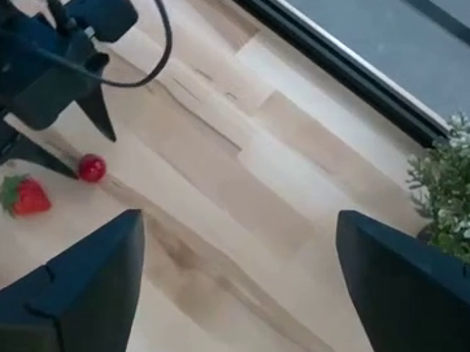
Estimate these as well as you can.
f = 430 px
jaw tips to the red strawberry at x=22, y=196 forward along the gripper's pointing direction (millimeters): 203
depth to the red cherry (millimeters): 366
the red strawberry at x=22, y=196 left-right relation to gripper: left
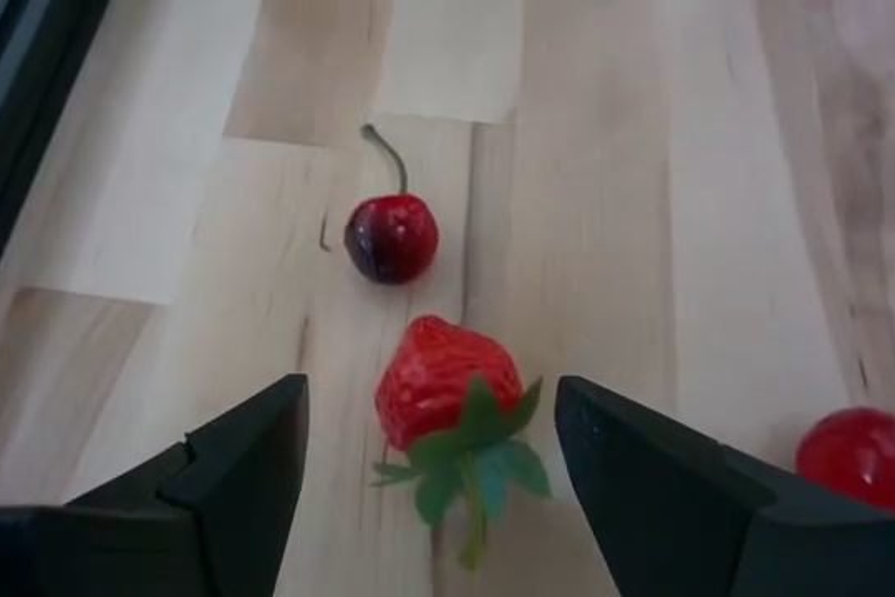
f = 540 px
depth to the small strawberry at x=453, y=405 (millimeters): 104
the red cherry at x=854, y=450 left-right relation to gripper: right
